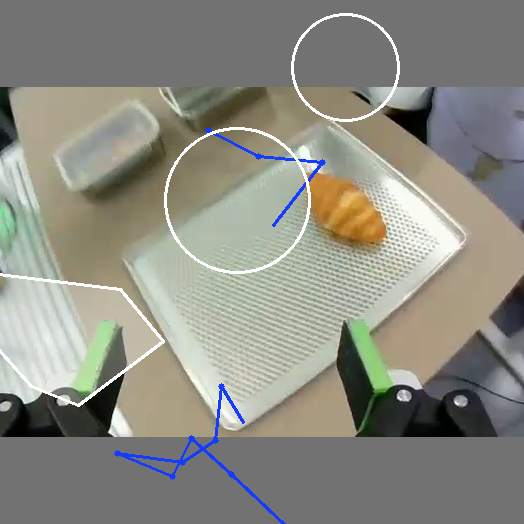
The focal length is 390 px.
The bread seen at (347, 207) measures 7.3 centimetres across.
